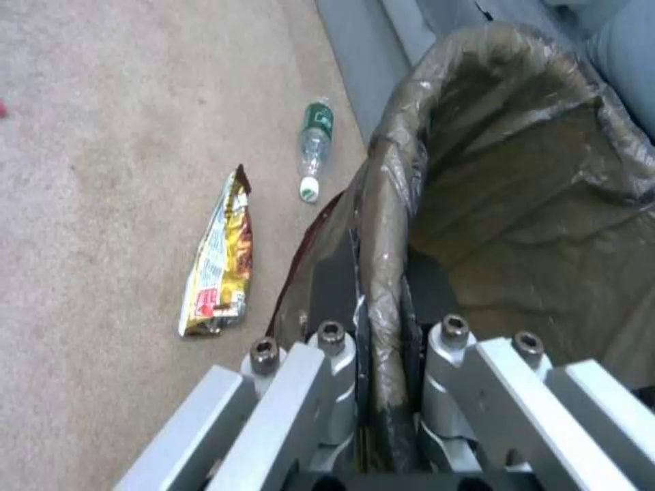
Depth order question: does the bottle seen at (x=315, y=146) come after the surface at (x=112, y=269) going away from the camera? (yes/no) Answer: yes
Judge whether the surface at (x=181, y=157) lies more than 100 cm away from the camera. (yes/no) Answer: no
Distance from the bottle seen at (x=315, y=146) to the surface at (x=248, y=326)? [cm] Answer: around 27.7 cm
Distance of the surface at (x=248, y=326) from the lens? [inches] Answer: around 16.6 in
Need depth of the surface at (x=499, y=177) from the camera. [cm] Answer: around 22.5 cm
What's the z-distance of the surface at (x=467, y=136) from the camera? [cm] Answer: around 20.3 cm
